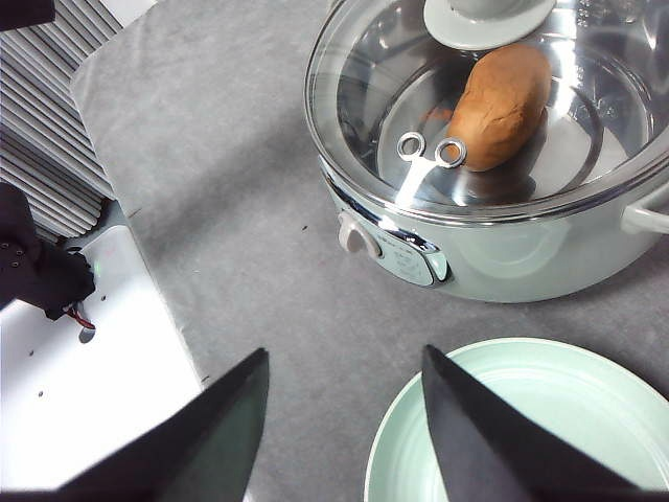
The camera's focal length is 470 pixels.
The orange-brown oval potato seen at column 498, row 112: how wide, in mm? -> 54mm
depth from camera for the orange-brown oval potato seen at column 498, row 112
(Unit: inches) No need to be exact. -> 12in
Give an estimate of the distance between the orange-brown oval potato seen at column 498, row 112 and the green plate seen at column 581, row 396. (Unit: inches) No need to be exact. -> 7in
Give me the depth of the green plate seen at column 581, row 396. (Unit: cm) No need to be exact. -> 30cm
